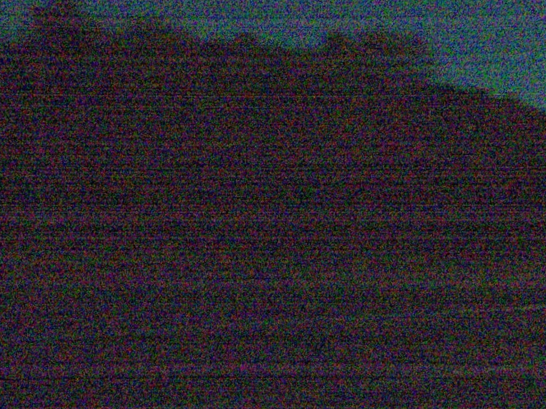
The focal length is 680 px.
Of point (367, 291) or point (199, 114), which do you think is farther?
point (199, 114)

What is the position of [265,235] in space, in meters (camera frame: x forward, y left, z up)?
(40.46, 0.46, -1.81)

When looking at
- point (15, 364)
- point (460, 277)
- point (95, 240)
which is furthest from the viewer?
point (95, 240)

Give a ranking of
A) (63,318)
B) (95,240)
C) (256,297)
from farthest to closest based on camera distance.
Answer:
(95,240), (256,297), (63,318)

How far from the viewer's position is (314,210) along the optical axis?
1570 inches

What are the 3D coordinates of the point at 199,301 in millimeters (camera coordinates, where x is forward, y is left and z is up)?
(11802, 1283, -1642)

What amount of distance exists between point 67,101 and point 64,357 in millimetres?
28489

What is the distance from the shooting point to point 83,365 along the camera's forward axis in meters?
6.93

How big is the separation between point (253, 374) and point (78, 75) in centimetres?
3068

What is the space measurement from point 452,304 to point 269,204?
2560 cm

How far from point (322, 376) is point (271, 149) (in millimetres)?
34038

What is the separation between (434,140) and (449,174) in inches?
300

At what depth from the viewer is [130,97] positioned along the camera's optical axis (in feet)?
124

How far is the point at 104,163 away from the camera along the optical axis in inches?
1410

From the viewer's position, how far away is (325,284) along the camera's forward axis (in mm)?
13428

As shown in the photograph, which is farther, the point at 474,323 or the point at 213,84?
the point at 213,84

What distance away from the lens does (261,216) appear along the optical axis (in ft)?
136

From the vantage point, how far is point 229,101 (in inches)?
1553

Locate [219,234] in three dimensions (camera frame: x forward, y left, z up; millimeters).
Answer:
(37604, 2961, -1582)

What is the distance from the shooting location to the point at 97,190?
113 ft

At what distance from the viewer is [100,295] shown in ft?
36.1

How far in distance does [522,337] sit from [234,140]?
2798 centimetres
